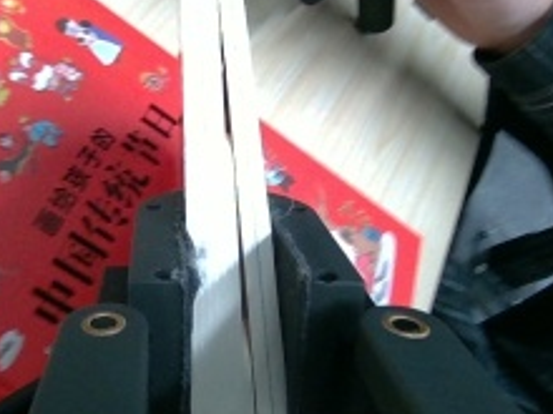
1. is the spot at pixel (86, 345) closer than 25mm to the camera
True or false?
false
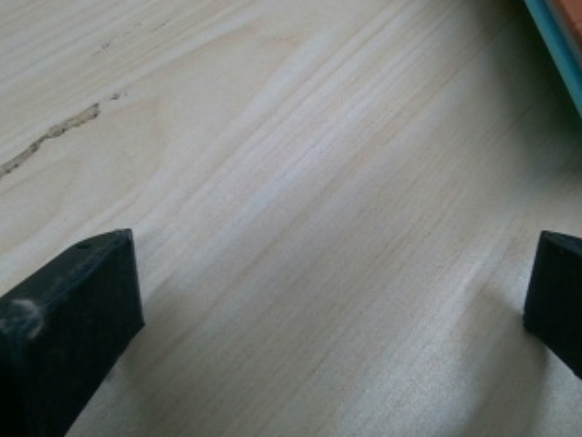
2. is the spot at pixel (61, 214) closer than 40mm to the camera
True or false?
false
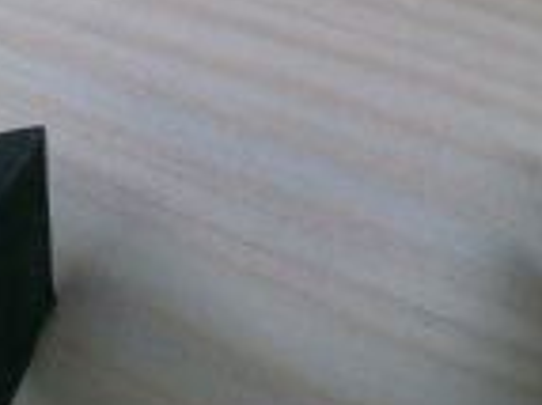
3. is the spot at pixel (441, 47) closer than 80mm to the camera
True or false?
false
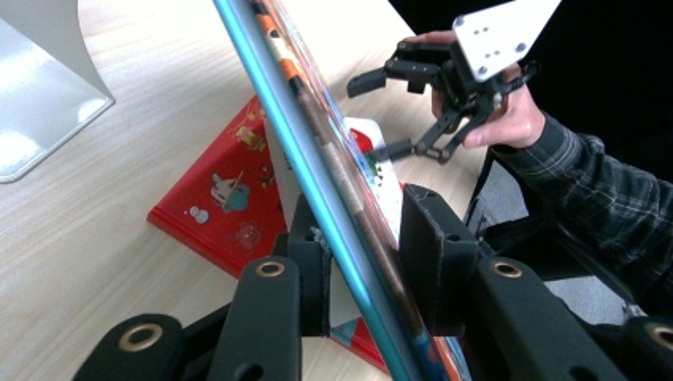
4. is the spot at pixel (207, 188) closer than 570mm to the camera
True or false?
true
